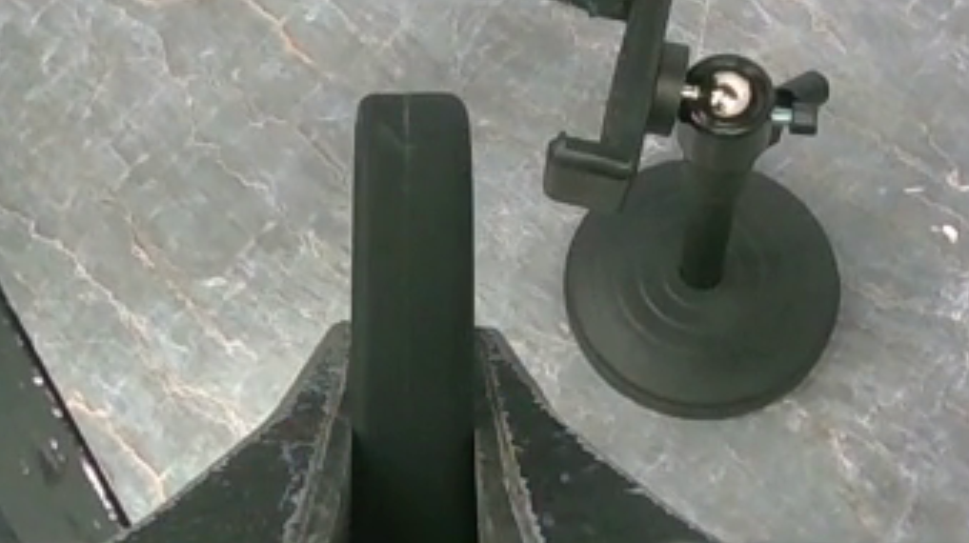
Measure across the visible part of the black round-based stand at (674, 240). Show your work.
Real span ≈ 10.4 cm
Opposite edges: (575, 240), (827, 240)
Span in the image = 827 − 575 = 252 px
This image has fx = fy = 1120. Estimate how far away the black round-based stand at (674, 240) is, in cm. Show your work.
Distance from the camera = focal length × real span / span in the image = 1120 × 10.4 / 252 = 46.2 cm
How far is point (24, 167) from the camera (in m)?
0.553
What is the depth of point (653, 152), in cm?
50.4
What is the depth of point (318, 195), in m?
0.521
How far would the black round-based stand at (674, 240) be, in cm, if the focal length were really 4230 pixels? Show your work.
Distance from the camera = focal length × real span / span in the image = 4230 × 10.4 / 252 = 174.6 cm
